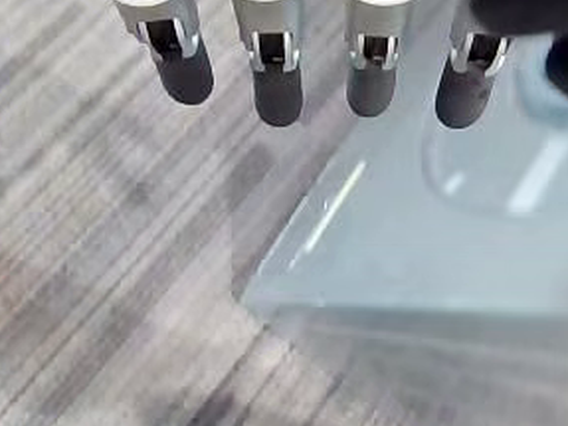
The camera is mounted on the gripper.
[request] ok so point (278, 425) and point (458, 363), which one is further away from the camera in this shot
[reply] It's point (278, 425).
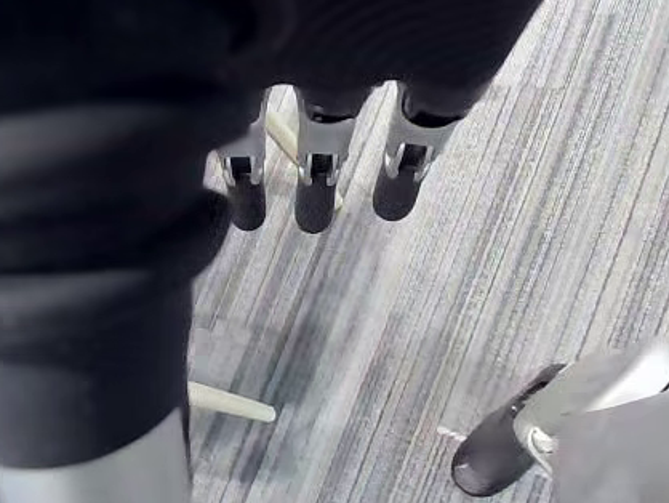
[request] ok so point (418, 463) and point (64, 457), which one is further away from the camera in this shot
[reply] It's point (418, 463).
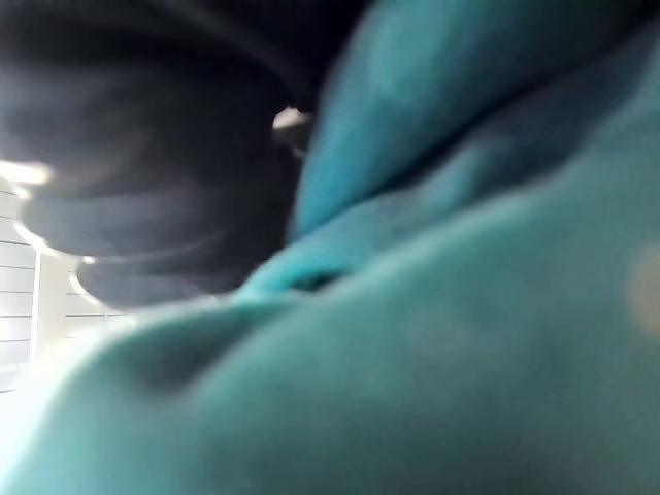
[request] ok so point (273, 444) and point (207, 298), which one is further away from the camera in this shot
[reply] It's point (207, 298).
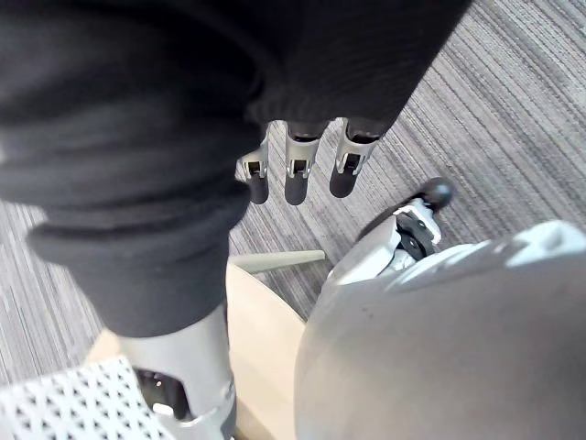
[request] ok so point (198, 278) and point (370, 142), which one is further away from the camera in this shot
[reply] It's point (370, 142).
